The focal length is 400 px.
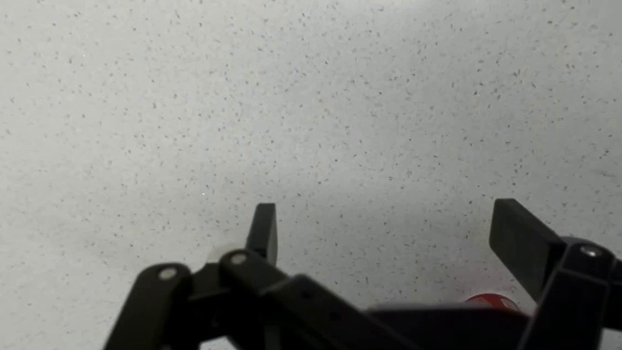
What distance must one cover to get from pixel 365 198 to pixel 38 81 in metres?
0.296

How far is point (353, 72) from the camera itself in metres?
0.307

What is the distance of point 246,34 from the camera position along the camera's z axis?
311 millimetres

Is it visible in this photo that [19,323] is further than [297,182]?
Yes

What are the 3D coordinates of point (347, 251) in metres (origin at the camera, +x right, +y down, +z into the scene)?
(0.031, 0.065, 0.340)

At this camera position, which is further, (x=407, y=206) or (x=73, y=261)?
(x=73, y=261)

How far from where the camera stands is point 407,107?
30.8cm

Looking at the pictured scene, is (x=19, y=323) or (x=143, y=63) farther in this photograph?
(x=19, y=323)

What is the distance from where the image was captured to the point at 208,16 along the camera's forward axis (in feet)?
1.024

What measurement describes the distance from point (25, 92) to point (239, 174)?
201mm

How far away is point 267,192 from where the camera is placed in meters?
0.337

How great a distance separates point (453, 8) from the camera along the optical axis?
289mm

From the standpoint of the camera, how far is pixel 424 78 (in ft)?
0.989

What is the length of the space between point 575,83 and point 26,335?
1.773 feet

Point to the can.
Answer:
(494, 299)

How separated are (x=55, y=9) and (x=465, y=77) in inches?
13.08

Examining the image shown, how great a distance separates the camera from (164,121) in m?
0.335

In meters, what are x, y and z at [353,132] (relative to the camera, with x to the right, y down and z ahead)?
(0.033, -0.034, 0.317)
